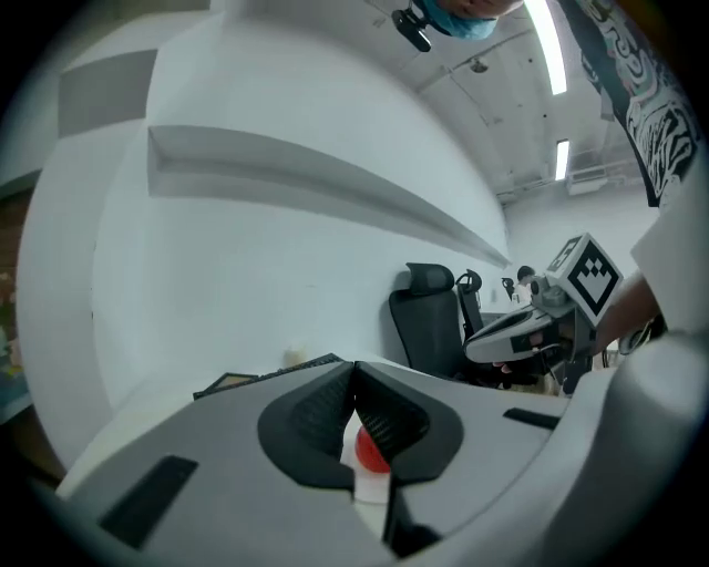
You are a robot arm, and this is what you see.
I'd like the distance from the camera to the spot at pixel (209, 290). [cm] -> 42.6
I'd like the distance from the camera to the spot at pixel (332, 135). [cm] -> 52.6
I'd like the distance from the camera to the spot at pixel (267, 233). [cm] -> 54.1
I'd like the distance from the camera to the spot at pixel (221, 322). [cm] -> 43.7
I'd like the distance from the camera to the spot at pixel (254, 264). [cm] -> 51.2
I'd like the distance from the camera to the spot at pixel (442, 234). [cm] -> 127.3
